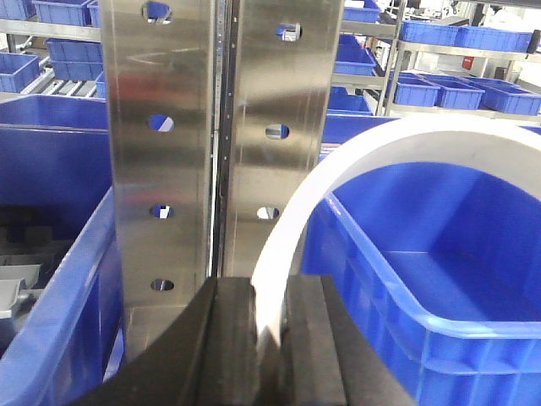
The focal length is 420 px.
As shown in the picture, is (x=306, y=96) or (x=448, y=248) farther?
(x=448, y=248)

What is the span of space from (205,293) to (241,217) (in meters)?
0.153

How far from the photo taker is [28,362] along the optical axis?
0.182 meters

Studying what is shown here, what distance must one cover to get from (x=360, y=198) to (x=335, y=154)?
0.520 m

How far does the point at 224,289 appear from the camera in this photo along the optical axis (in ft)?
0.350

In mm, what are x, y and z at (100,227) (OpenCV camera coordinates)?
(-110, 29, 287)

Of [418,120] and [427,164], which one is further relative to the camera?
[427,164]

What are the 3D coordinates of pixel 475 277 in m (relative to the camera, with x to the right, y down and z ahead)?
(0.311, 0.135, 0.619)

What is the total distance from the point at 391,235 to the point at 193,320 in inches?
24.55

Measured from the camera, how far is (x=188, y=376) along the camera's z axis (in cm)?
7.5

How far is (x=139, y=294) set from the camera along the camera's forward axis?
0.240 meters

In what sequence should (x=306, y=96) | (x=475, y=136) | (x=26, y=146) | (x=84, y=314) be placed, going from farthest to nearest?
(x=26, y=146) > (x=84, y=314) > (x=306, y=96) > (x=475, y=136)

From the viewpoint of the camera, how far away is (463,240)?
26.93 inches

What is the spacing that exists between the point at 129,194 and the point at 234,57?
8.9 centimetres

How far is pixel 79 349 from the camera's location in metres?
0.258

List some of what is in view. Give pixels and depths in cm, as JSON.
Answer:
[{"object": "white curved PVC pipe", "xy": [338, 169], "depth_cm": 14.3}]

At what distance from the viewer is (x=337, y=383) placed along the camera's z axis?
0.244 ft

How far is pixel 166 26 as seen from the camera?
7.14 inches
